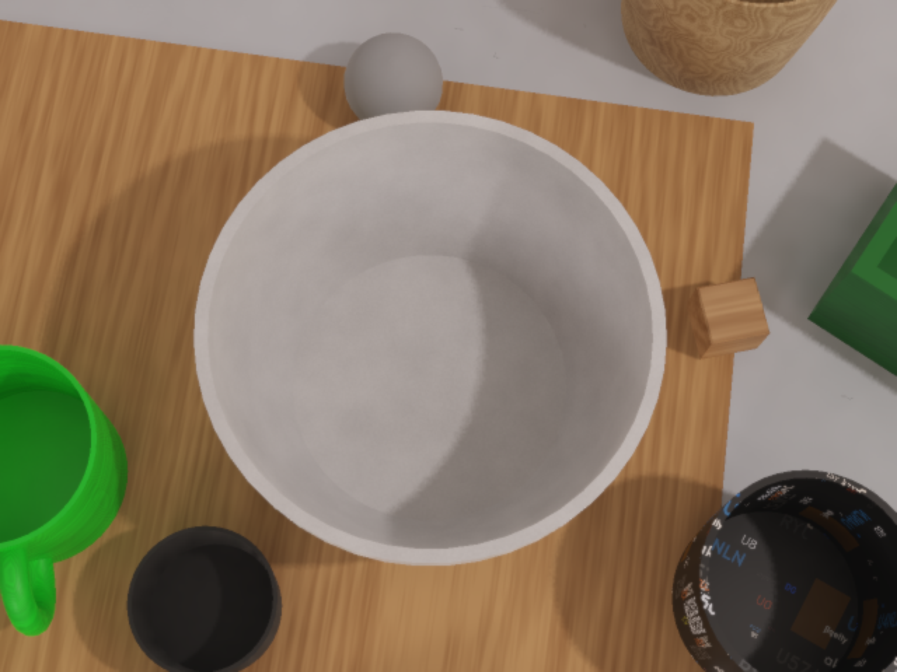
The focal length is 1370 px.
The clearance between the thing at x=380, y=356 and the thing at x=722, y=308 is 38 mm.
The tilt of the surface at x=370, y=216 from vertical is 19°.
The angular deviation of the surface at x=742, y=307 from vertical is 90°.
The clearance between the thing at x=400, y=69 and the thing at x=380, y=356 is 33 mm.
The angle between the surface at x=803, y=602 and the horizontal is 0°.
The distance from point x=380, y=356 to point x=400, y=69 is 112 mm.
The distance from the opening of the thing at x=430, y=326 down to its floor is 79 mm.
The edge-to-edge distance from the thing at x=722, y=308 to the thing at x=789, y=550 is 60 mm.
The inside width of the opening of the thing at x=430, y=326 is 149 mm.
